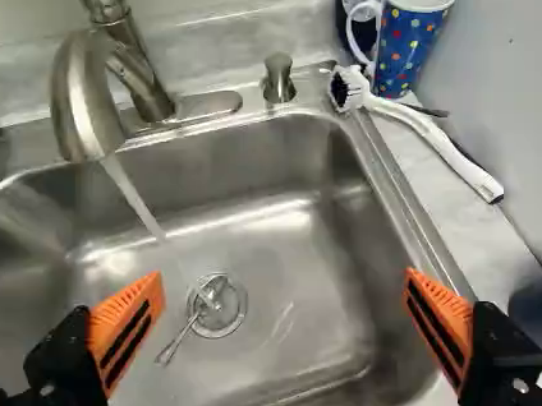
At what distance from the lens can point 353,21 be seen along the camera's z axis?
1.482 feet

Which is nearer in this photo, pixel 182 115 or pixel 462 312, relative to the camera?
pixel 462 312

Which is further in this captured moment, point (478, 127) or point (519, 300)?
point (478, 127)

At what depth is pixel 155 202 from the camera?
0.56 m

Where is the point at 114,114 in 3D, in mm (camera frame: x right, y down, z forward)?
(-120, -68, 239)

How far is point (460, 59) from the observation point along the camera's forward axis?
394mm

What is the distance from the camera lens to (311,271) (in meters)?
0.56

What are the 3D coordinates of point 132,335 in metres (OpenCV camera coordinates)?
(-0.067, 0.064, 0.149)

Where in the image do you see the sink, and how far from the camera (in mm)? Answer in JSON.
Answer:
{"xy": [307, 207], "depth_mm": 609}

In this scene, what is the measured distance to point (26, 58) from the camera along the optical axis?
44.6 centimetres

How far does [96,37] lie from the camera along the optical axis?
26.4 cm

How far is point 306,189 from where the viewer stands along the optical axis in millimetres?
602

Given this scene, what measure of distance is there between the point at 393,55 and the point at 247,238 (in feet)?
1.29

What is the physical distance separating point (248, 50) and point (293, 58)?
8.2cm

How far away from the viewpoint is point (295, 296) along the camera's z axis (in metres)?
0.54

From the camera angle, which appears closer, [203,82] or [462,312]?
[462,312]

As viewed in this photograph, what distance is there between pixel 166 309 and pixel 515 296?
51.2 cm

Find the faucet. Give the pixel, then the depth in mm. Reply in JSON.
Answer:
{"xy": [83, 98], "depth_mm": 228}

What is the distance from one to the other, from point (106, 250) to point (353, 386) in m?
0.49
